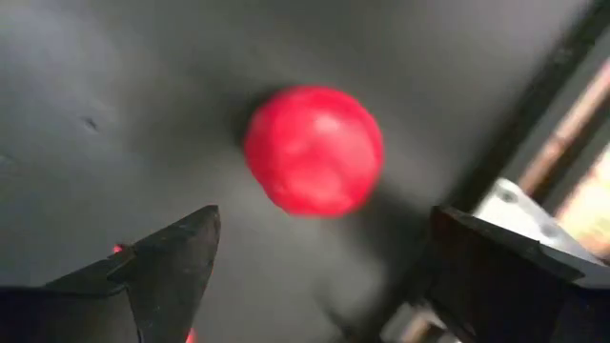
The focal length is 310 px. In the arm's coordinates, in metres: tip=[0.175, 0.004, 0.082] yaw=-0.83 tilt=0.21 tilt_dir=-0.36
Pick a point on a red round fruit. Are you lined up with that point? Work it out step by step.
Red round fruit: pixel (314, 147)
Where the gripper would land: (309, 187)
Gap right in the image ~ 0.002 m
Gap up in the image ~ 0.018 m
Image right, in the arm's axes = (cos(yaw), sin(yaw)) = (cos(-0.83), sin(-0.83)) = (0.675, -0.738)
Image up, in the arm's axes = (-sin(yaw), cos(yaw)) = (0.738, 0.675)
Move = gap right * image right + gap up * image up = 0.002 * (0.675, -0.738) + 0.018 * (0.738, 0.675) = (0.015, 0.011) m
New position = tip + move = (0.175, 0.004) + (0.015, 0.011) = (0.190, 0.015) m
Distance to move = sqrt(0.015**2 + 0.011**2) = 0.019 m
Lined up (within 0.02 m)? 0.019 < 0.02, so yes
